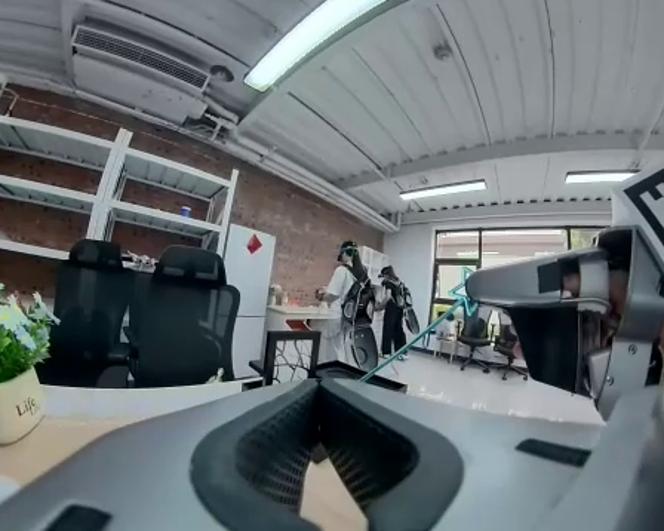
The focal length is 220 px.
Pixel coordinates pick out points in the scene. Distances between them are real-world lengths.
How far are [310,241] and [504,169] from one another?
2927mm

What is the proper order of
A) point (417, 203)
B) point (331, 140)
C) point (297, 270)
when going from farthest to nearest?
point (417, 203), point (297, 270), point (331, 140)

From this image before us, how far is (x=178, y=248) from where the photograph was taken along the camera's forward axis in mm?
867

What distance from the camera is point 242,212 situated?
2.50 metres

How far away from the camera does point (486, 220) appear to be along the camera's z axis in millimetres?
3820

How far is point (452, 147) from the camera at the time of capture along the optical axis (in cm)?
234.3

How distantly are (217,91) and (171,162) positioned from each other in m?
1.02

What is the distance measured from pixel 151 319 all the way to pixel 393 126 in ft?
8.78

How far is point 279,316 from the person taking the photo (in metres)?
2.38

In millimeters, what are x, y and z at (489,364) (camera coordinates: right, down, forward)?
(2619, 1592, 3110)

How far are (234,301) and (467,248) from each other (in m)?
4.36

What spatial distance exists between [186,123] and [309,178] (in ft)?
5.28

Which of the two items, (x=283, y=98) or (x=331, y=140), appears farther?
(x=331, y=140)

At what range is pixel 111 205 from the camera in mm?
1109

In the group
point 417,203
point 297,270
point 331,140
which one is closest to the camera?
point 331,140

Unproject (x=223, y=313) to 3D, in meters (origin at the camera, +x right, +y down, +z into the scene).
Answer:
(-0.533, 0.236, 1.007)

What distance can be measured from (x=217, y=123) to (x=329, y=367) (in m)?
2.44

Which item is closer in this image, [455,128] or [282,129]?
[455,128]

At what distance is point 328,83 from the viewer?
1717 mm

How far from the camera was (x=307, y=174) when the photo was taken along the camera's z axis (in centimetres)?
275.3

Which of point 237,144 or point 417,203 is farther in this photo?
point 417,203

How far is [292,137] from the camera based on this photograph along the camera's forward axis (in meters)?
2.54

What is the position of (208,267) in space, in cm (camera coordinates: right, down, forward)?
(-58.9, 0.8, 97.5)
